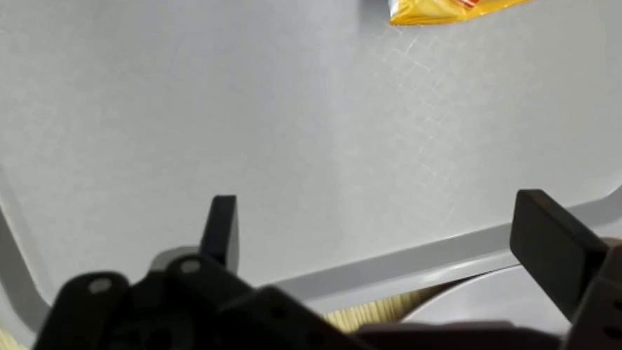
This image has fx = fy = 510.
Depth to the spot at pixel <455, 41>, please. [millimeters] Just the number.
283
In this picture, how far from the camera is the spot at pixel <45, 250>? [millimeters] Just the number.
291
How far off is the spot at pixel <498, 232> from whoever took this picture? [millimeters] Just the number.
324
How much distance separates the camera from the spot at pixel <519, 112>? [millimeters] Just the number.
302
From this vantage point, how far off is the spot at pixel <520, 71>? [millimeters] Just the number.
294
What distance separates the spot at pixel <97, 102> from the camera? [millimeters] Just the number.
267
